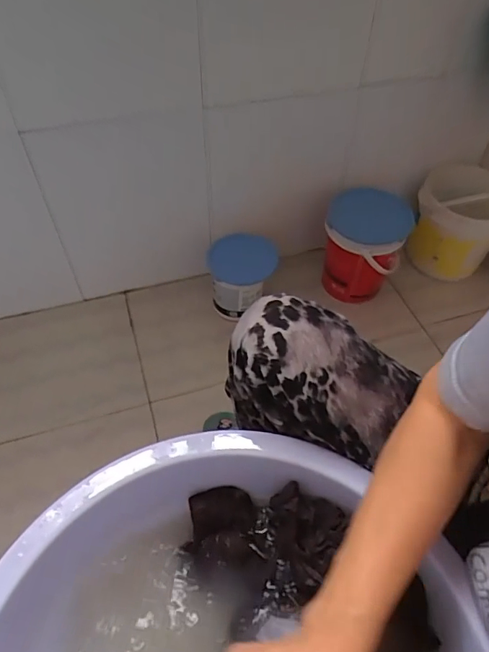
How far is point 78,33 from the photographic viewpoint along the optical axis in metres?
0.62

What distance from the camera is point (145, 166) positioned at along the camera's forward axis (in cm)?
92.5

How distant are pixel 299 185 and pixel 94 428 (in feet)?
2.52

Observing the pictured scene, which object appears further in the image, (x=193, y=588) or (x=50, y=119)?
(x=50, y=119)

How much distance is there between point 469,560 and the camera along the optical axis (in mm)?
372

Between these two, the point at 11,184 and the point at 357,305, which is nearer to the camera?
the point at 11,184

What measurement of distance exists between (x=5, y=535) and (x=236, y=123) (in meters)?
0.82

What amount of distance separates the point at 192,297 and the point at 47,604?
706mm

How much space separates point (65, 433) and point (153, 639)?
494 millimetres

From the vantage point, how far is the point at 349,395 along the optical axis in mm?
408

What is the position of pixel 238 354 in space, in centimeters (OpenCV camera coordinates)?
(-0.6, 2.7, 43.2)

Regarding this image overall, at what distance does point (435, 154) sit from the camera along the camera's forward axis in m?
1.08

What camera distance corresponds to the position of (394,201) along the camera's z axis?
0.94 meters

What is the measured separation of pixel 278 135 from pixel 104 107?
0.36m

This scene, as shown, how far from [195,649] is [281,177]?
990 millimetres

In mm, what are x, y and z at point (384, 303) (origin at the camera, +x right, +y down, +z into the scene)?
(326, -53, 1049)

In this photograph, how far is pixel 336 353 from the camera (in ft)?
1.35

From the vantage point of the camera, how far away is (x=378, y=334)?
40.06 inches

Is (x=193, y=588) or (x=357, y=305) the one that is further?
(x=357, y=305)

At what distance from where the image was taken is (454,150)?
106.9 cm

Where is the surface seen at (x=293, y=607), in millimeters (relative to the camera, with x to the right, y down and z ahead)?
(45, 258, 413)

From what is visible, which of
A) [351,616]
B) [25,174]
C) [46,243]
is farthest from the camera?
[46,243]

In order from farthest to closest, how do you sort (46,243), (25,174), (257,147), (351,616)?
(257,147), (46,243), (25,174), (351,616)
